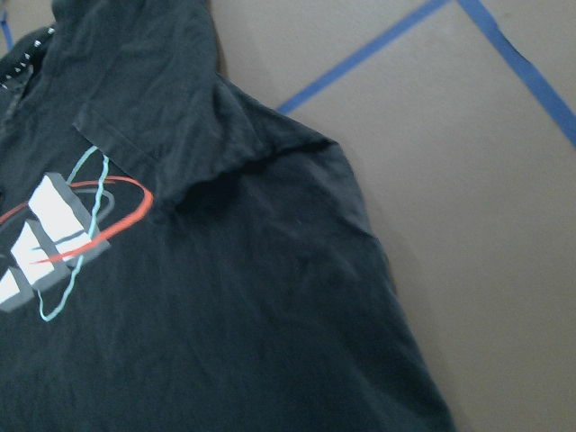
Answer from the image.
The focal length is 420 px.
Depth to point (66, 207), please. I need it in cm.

It's about 38.5 cm away.

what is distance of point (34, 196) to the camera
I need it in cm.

The depth is 41.0 cm.

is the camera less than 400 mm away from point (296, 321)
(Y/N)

Y

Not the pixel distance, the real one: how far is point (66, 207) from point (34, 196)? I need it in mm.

~52 mm

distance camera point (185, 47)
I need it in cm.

It's roughly 33.6 cm from the lens.

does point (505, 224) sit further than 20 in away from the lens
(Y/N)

N

